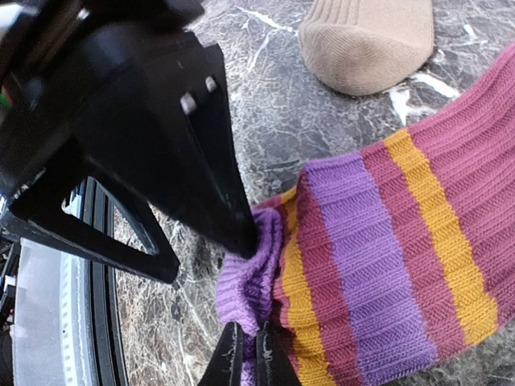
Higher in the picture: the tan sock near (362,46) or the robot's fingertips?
the tan sock near (362,46)

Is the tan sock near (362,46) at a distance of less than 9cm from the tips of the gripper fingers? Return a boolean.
false

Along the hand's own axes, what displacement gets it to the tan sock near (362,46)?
4.6cm right, then 10.1cm up, then 5.2cm forward

